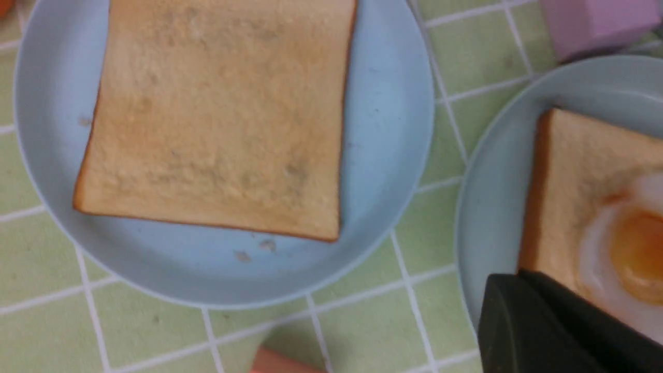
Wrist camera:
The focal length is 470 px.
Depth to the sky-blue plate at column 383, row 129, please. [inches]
around 9.3 inches

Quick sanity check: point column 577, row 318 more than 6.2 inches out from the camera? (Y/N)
N

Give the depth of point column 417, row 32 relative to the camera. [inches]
around 9.2 inches

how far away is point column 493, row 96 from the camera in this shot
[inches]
around 9.9 inches

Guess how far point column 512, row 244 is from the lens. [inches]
around 9.3 inches

